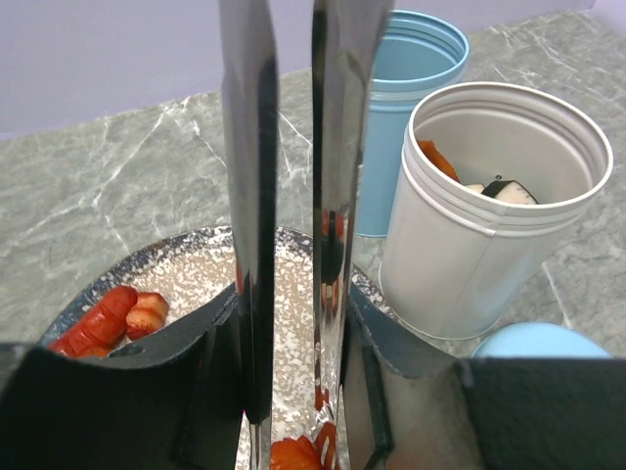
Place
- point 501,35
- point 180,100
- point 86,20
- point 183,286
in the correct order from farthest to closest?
point 501,35 > point 180,100 > point 86,20 > point 183,286

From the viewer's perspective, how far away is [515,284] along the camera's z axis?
0.239 metres

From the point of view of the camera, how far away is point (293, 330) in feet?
0.959

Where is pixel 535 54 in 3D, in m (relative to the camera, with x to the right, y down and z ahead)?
(0.329, -0.269, 0.556)

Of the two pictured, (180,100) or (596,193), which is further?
(180,100)

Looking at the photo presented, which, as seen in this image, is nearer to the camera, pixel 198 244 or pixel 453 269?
pixel 453 269

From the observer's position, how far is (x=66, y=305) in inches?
12.59

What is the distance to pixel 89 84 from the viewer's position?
0.459m

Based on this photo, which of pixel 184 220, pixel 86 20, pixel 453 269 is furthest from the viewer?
pixel 86 20

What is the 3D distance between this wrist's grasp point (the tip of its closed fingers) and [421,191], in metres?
0.094

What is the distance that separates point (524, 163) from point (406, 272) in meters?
0.108

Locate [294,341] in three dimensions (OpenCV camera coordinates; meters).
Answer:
(-0.013, 0.078, 0.287)

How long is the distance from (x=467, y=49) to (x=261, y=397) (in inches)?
10.13

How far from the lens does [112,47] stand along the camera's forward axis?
442 mm

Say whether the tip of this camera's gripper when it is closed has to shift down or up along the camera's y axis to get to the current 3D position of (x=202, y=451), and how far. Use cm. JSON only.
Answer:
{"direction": "down", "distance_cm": 2.6}

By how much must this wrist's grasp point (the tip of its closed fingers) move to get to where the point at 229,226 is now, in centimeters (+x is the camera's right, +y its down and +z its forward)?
(-6.7, -2.7, 19.3)

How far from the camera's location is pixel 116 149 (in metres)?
0.445

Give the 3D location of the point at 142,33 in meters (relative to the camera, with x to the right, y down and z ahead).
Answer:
(-0.198, -0.238, 0.444)

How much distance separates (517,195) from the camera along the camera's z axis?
248 millimetres

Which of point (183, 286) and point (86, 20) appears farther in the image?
point (86, 20)

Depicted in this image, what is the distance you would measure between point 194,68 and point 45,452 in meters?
0.528

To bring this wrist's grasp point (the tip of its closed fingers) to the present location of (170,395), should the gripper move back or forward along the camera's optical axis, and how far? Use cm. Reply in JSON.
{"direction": "back", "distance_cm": 9.1}

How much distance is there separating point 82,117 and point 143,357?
0.514 metres

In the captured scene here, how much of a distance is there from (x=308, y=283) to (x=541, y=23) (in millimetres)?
619

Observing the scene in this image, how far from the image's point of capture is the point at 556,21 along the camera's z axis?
619 mm

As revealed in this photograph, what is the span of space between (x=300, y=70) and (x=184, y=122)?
185mm

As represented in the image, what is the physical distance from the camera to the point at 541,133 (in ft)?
0.779
